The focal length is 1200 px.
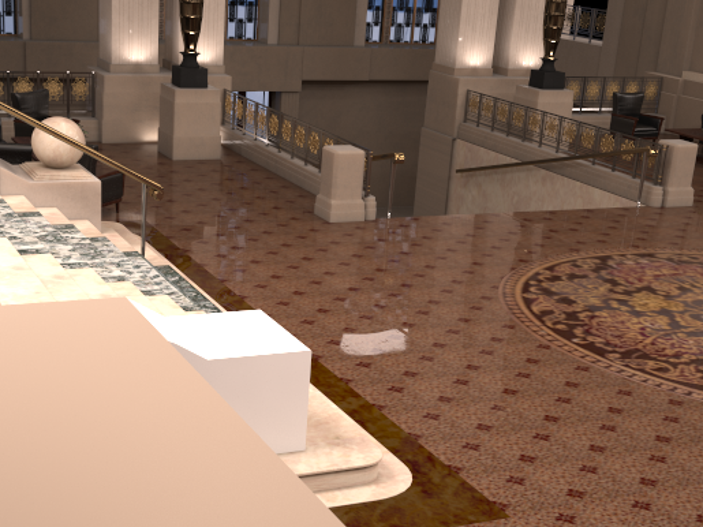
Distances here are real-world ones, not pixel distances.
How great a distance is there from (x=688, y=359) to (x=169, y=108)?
9017 mm

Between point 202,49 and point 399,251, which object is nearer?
point 399,251

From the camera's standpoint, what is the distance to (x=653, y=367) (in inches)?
389

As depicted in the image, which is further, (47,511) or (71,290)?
(71,290)

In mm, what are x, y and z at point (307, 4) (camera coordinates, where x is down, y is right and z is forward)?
(-5412, -933, 26036)

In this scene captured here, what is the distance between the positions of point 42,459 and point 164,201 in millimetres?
9384

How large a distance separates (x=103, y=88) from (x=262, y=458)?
42.8 ft

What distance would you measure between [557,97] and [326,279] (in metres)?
8.88

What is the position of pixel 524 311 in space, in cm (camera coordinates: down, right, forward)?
(45, 159, 1114)

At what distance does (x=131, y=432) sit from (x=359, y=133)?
22.6 metres

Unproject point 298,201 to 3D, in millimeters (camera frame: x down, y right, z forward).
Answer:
(-750, -655, 14873)

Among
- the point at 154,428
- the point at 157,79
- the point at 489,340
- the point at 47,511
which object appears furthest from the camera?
the point at 157,79

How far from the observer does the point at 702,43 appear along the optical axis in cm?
2210

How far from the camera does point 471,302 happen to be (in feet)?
37.0

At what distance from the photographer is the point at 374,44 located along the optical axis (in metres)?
27.5

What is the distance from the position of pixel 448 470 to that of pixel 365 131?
20.6 m

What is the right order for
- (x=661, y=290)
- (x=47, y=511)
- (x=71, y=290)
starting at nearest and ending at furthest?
(x=47, y=511) → (x=71, y=290) → (x=661, y=290)

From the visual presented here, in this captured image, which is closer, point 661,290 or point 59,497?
point 59,497

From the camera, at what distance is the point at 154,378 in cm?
618

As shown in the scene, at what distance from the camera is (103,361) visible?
251 inches

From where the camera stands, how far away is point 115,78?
57.5ft

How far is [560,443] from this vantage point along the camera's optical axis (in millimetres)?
8216

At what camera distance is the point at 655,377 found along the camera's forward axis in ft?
31.7
